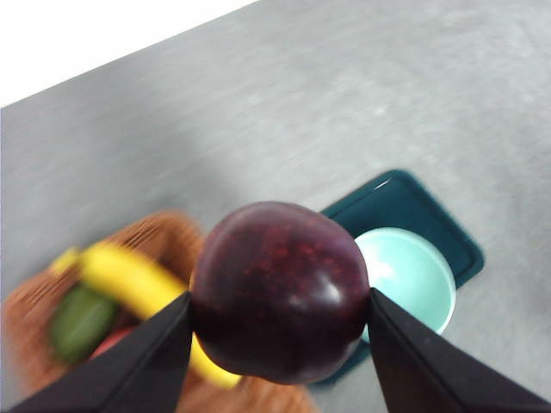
**Question:** depth from camera for point (519, 70)
**Answer:** That's 61.6 centimetres.

**Question:** Estimate the real-world distance between point (297, 93) and point (243, 333).
**Answer:** About 51.0 centimetres, straight-line.

**Question:** what depth is point (67, 107) at
**Answer:** It's about 53.2 centimetres away.

**Question:** Tell me the distance from the viewpoint to point (243, 333).
**Answer:** Point (243, 333) sits about 9.9 centimetres away.

**Question:** How far away does point (419, 41) sit from the point where this was shot?
**Answer:** It's 62.9 centimetres away.

**Question:** Distance from camera to point (297, 93): does it exceed 97 centimetres?
**Answer:** no

**Question:** Tell me how far into the scene point (301, 40) sits, measured from the camera.
**Answer:** Its depth is about 61.4 centimetres.

